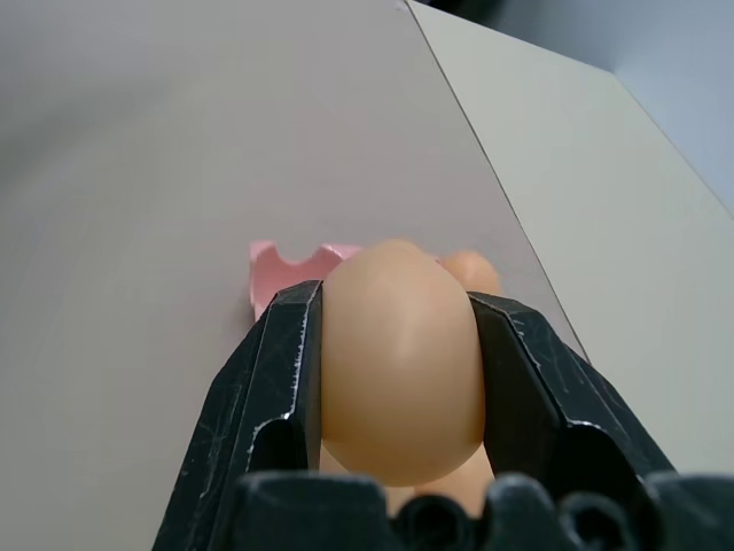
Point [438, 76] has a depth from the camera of 48 centimeters.
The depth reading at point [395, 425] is 8 centimeters.
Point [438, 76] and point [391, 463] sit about 47 centimeters from each other.
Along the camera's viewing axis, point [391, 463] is 8 centimeters out.
